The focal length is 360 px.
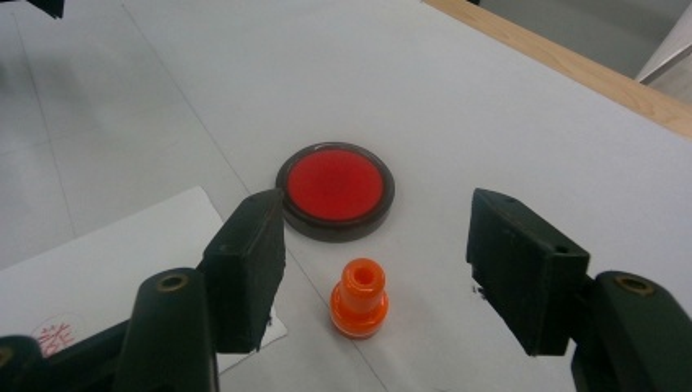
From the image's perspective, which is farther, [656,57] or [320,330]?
[656,57]

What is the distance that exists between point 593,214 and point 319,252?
0.556ft

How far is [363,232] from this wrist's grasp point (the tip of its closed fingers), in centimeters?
8.2

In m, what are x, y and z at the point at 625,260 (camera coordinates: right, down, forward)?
(0.156, 0.036, 0.196)

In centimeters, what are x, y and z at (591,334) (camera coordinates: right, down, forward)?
(4.6, 2.6, 6.6)

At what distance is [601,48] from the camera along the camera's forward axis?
134.0cm

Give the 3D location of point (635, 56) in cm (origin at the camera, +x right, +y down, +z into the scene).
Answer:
(106.4, -51.0, 129.1)

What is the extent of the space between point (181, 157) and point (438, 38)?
10.71 inches

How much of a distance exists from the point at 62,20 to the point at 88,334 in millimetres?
337

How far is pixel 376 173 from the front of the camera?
21.4 centimetres

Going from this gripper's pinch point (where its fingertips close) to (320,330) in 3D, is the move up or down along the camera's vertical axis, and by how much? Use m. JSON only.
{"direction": "down", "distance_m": 0.056}

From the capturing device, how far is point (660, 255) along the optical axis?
0.199 metres

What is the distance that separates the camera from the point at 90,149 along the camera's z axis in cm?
23.3

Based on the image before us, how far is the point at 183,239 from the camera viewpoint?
19.2 cm

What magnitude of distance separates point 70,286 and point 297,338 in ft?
0.375

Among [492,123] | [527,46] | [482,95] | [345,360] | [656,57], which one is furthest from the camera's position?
[656,57]

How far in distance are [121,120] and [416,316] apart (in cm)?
24.1

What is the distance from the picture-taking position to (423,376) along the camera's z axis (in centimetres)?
15.3

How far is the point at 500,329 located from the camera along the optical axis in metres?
0.168

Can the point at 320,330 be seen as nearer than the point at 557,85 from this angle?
Yes

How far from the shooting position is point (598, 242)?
0.665 feet

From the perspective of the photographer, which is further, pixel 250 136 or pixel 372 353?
pixel 250 136

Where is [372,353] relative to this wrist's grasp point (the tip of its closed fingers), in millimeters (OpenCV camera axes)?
(4, 64, 46)

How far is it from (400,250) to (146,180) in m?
0.160

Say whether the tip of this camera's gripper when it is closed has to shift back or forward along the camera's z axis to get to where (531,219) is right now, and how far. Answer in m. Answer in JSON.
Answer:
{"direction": "back", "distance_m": 0.031}

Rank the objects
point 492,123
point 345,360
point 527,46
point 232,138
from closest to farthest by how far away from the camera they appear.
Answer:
point 345,360
point 232,138
point 492,123
point 527,46

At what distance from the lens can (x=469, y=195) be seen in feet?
0.730
